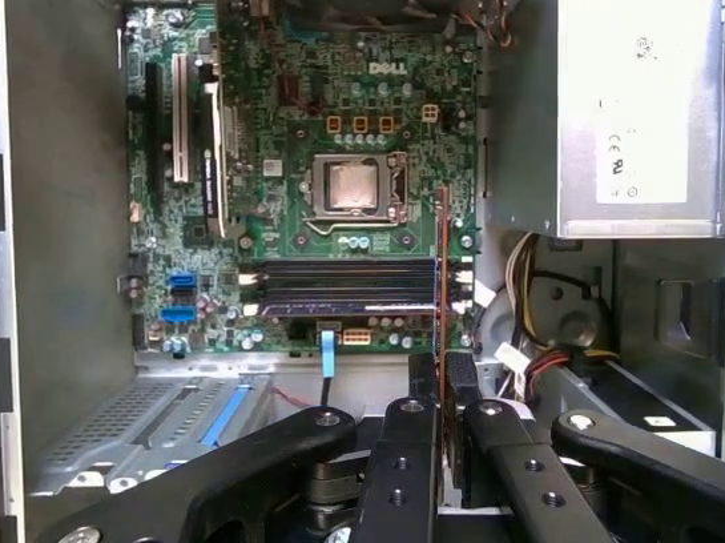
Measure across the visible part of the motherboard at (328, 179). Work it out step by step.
Actual span ≈ 24.4 cm
Endpoints: (131, 179), (475, 179)
Span in pixels = 475 − 131 = 344 px
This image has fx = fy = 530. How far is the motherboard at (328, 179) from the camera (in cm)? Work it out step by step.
Distance = focal length × actual span ÷ span in pixels = 530 × 24.4 ÷ 344 = 37.6 cm
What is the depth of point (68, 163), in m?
0.30
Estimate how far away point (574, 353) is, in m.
0.34
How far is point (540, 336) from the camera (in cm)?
40.0
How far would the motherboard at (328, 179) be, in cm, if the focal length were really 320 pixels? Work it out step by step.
Distance = focal length × actual span ÷ span in pixels = 320 × 24.4 ÷ 344 = 22.7 cm
